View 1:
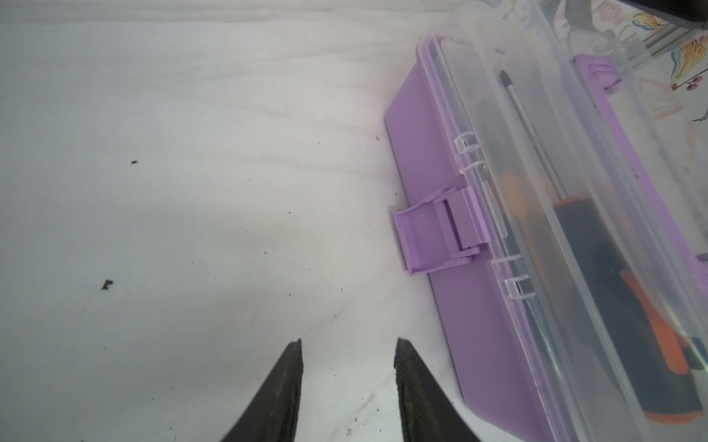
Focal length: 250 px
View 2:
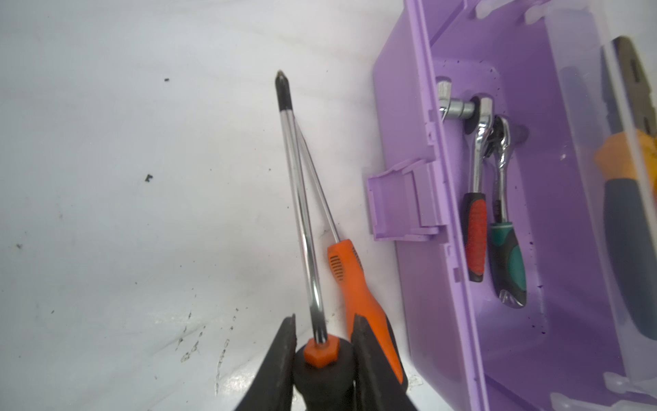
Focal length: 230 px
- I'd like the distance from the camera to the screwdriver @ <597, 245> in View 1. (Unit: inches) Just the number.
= 4.5
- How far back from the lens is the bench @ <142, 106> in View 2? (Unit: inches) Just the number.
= 6.4
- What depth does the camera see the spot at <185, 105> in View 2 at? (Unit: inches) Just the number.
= 6.6
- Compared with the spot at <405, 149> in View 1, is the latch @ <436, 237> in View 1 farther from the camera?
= no
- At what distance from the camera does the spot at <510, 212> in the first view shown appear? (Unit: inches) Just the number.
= 5.4
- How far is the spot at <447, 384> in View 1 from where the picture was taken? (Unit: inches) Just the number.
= 7.1
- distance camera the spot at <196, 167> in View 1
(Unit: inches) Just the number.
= 6.5
